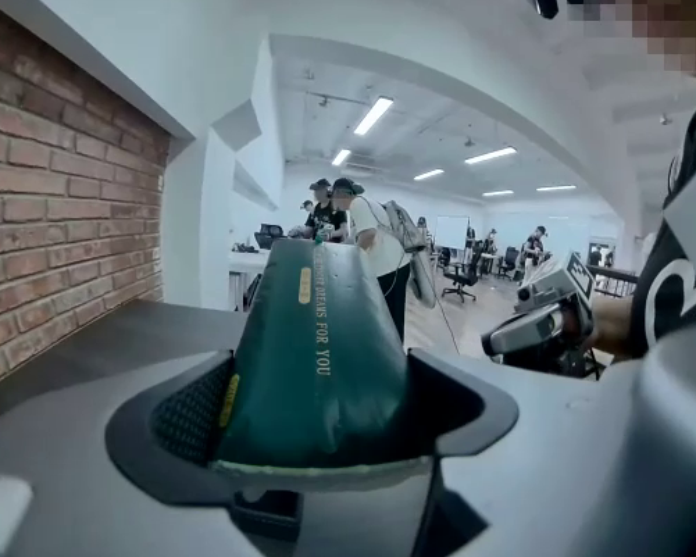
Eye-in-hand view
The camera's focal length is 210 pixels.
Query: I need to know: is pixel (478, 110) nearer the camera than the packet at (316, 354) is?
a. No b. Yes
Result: a.
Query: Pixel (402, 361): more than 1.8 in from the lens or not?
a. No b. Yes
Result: b.
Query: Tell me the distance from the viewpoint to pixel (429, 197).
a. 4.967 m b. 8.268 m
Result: a.
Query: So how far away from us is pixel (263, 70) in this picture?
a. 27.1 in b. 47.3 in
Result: a.
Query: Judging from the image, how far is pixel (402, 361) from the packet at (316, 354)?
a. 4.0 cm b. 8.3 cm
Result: a.
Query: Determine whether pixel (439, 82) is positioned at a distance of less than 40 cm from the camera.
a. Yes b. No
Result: b.
